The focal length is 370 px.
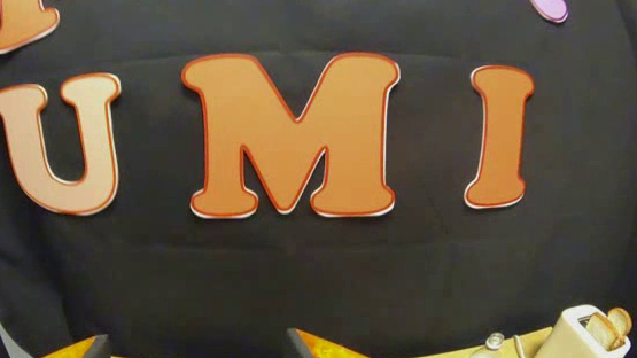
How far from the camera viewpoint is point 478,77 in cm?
60.9

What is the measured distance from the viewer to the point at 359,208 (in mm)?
627

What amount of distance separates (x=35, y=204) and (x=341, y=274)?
0.655 m

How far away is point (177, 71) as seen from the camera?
55.0 centimetres

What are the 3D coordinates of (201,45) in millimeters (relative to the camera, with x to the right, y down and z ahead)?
(-179, -254, 548)

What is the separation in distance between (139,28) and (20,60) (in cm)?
27.7

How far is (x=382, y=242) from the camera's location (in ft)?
2.148

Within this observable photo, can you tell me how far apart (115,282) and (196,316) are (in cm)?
19.1

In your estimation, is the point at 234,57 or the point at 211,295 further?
the point at 211,295

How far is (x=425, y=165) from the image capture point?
2.068ft

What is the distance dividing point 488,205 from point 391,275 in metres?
0.240

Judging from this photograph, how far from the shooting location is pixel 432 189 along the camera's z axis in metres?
0.643

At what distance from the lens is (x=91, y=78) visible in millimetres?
533

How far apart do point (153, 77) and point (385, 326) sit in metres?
0.700

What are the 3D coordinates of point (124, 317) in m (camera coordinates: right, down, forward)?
(-0.406, 0.358, 0.676)

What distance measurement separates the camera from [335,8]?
557 mm

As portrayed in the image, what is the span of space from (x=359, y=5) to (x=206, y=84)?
12.05 inches

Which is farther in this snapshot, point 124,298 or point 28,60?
point 124,298

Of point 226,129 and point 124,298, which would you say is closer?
point 226,129

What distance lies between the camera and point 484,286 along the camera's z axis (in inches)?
27.94

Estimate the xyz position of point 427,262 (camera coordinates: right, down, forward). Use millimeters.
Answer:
(221, 174, 677)
